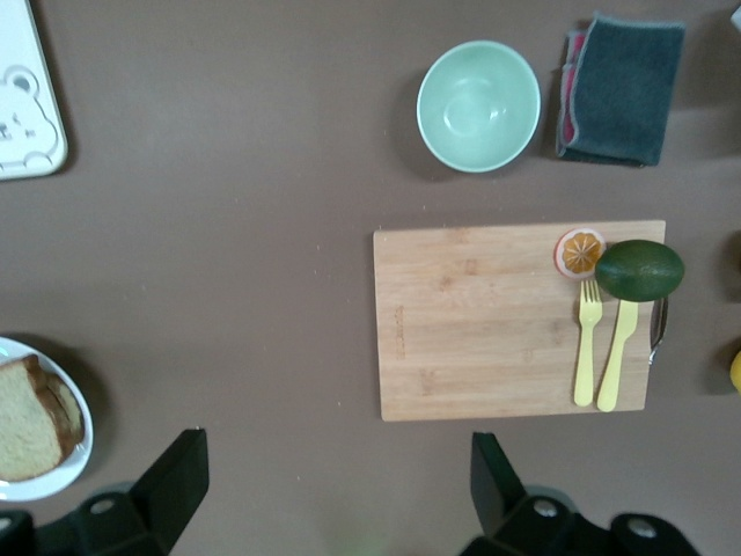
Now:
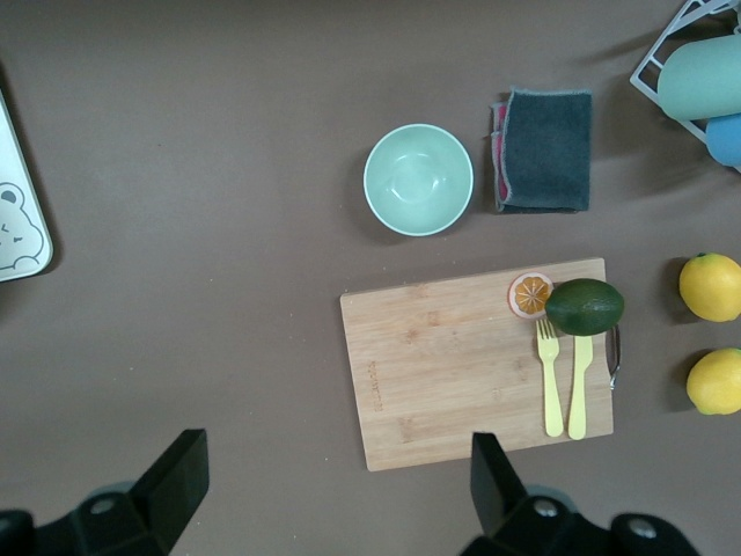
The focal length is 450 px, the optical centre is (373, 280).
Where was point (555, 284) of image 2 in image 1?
[608, 243]
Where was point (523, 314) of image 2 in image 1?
[569, 273]
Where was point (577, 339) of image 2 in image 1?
[622, 306]
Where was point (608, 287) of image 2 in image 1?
[670, 251]
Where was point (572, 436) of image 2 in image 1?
[600, 407]
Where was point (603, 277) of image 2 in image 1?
[662, 241]
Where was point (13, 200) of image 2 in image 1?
[26, 88]
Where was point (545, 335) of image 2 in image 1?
[589, 298]
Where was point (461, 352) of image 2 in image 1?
[496, 306]
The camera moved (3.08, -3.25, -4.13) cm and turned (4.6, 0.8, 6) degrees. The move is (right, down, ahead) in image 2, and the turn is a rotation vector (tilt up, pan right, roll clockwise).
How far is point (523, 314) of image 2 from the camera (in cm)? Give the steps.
In image 1: (569, 273)
Lens distortion: small
Without the rotation = (569, 273) rotated by (-4.6, -0.8, -6) degrees = (562, 289)
Shift in x = 562 - 523 = 39 px
Pixels from centre = 562 - 373 = 189 px
Depth = (focal length · move right - pixels from centre · move ahead) / shift = (450 · 3.08 - 189 · (-4.13)) / 39 = (1386 - (-780.57)) / 39 = 2166.57 / 39 = 55.6 cm
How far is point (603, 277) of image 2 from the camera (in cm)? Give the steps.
In image 1: (662, 241)
Lens distortion: small
Without the rotation = (662, 241) rotated by (-4.6, -0.8, -6) degrees = (648, 248)
Shift in x = 648 - 603 = 45 px
Pixels from centre = 648 - 373 = 275 px
Depth = (focal length · move right - pixels from centre · move ahead) / shift = (450 · 3.08 - 275 · (-4.13)) / 45 = (1386 - (-1135.75)) / 45 = 2521.75 / 45 = 56.0 cm
